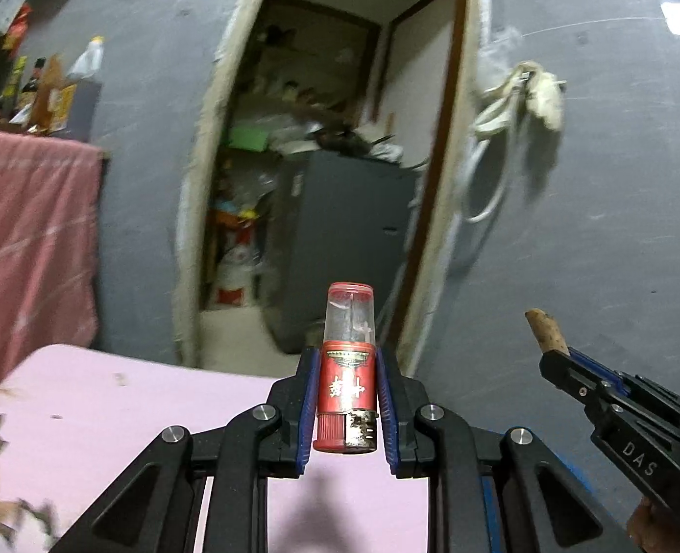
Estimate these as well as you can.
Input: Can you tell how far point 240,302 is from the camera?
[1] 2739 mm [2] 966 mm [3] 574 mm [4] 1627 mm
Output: 4
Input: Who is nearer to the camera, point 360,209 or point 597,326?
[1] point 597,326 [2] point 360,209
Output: 1
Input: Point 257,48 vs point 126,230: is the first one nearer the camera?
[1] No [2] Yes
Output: 1
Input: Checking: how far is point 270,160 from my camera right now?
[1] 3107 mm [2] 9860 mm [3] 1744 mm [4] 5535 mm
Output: 3
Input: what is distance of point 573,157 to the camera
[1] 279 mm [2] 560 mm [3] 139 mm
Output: 2
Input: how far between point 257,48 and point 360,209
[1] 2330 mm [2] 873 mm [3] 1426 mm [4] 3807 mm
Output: 3
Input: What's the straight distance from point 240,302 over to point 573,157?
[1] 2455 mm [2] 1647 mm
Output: 2
